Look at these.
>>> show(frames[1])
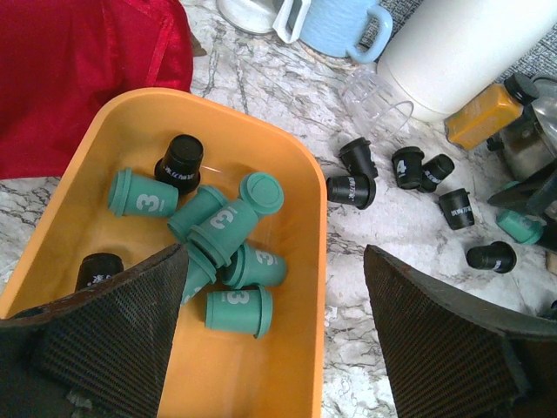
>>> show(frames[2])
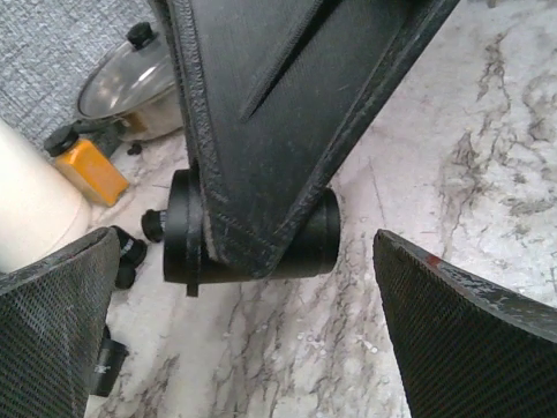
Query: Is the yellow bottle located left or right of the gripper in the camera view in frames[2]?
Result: left
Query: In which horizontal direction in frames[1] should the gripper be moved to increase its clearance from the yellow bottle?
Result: left
